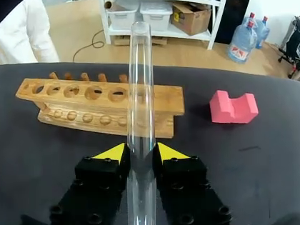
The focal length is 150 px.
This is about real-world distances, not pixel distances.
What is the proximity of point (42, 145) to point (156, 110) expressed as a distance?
0.210 meters

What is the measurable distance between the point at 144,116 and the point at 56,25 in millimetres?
2709

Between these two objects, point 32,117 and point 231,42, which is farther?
point 231,42

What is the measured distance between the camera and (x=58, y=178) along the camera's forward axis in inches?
7.47

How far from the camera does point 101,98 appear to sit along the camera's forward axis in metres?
0.165

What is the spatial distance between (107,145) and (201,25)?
1.547 meters

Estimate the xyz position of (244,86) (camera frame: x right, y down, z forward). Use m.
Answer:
(0.214, -0.050, 0.289)

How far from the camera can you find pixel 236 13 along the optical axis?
1167 millimetres

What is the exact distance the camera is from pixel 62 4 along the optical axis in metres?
2.311

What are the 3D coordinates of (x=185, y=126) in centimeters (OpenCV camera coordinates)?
(5.9, 2.3, 24.4)

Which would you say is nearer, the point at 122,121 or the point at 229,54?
the point at 122,121

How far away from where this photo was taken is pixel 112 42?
1.525 meters

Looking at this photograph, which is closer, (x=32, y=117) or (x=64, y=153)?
(x=64, y=153)

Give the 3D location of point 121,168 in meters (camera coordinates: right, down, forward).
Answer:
(-0.017, 0.034, 0.084)

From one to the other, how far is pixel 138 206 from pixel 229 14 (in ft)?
5.859

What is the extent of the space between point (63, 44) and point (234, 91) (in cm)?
198.2

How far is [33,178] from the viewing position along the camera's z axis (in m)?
0.181

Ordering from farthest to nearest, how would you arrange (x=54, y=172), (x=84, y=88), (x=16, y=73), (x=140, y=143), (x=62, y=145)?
(x=16, y=73), (x=62, y=145), (x=54, y=172), (x=84, y=88), (x=140, y=143)

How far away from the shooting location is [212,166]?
21.1 centimetres

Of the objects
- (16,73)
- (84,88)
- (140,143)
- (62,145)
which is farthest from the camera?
(16,73)

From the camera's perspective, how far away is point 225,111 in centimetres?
21.6

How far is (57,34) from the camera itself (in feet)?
5.505

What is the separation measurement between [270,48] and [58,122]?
267.1 centimetres
